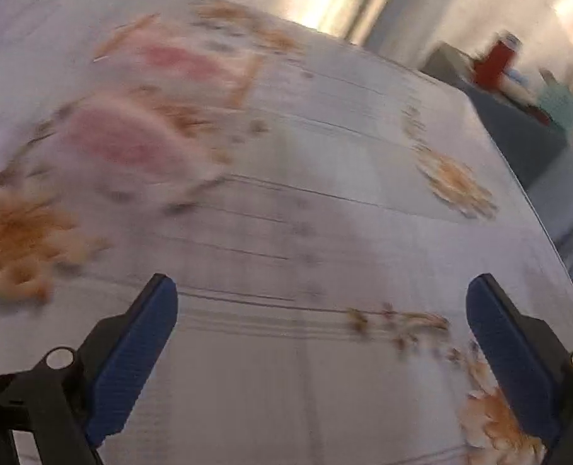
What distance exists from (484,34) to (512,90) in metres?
0.242

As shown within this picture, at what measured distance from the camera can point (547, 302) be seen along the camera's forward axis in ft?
1.053

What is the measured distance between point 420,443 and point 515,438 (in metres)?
0.084

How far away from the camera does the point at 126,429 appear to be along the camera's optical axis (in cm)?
14.6

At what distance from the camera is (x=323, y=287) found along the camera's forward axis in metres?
0.238

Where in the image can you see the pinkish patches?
(141, 107)

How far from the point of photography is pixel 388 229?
0.974ft

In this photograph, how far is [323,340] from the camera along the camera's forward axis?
0.214 metres

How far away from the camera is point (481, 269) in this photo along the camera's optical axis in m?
0.310

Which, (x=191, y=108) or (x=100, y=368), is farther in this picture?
(x=191, y=108)

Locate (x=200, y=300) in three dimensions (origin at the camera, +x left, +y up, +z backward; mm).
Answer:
(46, -37, -202)

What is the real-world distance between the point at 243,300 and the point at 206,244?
0.040 meters

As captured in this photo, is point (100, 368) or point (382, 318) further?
point (382, 318)

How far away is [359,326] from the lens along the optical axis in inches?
9.04

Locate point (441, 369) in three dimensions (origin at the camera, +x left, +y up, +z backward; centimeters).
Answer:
(-9.9, -9.3, -23.0)

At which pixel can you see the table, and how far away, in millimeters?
(254,384), 184 millimeters

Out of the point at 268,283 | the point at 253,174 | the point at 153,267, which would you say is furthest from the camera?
the point at 253,174

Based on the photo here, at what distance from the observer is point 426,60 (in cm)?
110.7

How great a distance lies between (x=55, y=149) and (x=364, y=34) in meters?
1.046
